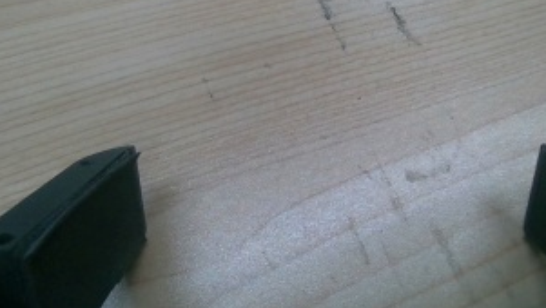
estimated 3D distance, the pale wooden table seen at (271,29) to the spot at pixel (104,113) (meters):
0.056
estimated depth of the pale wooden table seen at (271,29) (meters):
0.123
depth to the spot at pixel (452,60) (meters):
0.115
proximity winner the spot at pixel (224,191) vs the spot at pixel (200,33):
spot at pixel (224,191)
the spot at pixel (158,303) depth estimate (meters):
0.093
